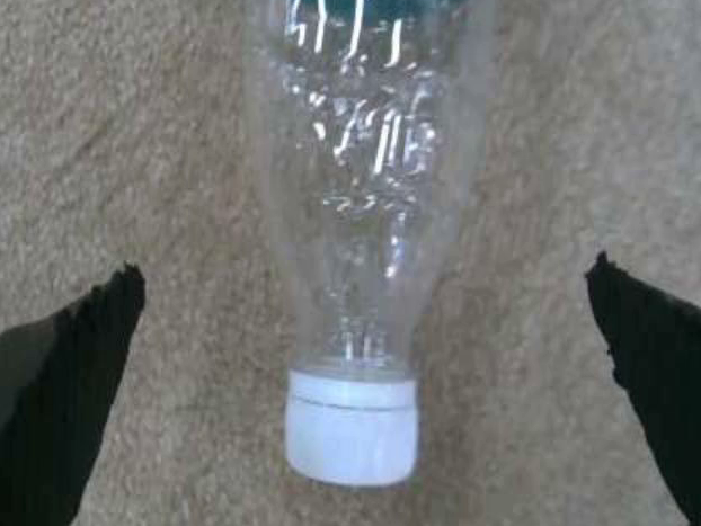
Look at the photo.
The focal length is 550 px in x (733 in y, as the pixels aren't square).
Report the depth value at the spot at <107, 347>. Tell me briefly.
Roughly 0.103 meters.
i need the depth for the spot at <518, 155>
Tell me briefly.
The camera is 0.150 meters from the spot at <518, 155>.
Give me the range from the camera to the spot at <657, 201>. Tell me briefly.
The depth is 0.145 meters.
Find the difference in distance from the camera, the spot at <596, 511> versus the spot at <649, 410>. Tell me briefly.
0.036 meters more distance.
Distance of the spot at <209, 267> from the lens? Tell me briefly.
Looks like 0.159 meters.
